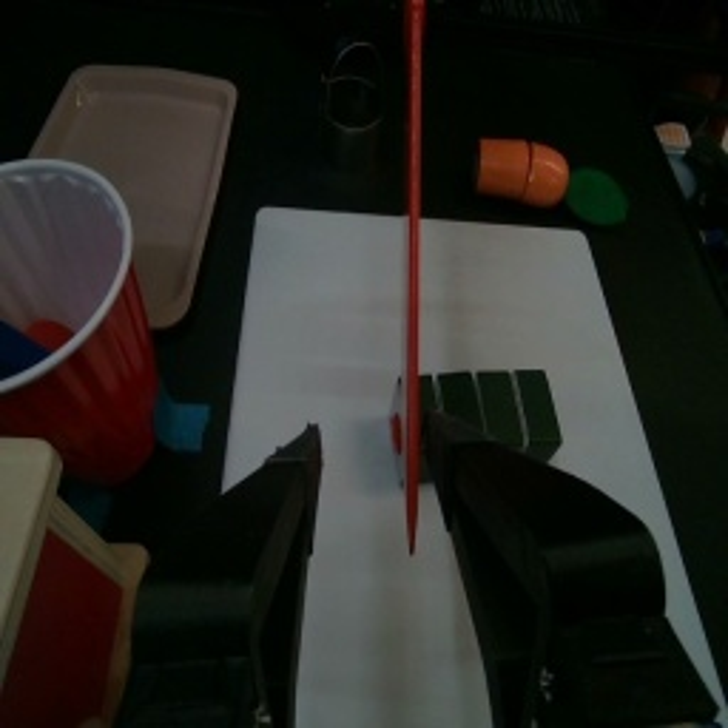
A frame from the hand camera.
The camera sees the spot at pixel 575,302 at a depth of 35 centimetres.
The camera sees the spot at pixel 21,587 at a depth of 14 centimetres.
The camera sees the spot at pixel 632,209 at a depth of 41 centimetres.
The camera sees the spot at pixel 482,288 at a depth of 35 centimetres.
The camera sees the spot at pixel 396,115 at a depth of 44 centimetres.
